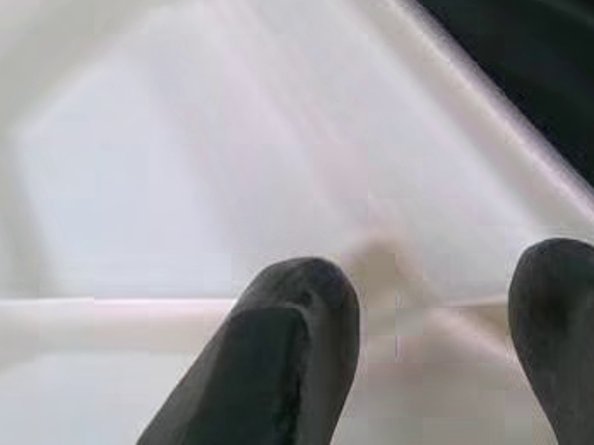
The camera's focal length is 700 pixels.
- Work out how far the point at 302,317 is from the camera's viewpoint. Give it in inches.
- 3.0 in.
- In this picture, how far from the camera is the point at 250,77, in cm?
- 27.2 cm.
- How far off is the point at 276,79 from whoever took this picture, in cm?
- 26.7 cm.
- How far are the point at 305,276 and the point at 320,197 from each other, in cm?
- 13.9 cm.
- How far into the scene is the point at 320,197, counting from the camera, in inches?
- 9.0 in.
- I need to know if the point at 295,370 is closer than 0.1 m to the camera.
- Yes.
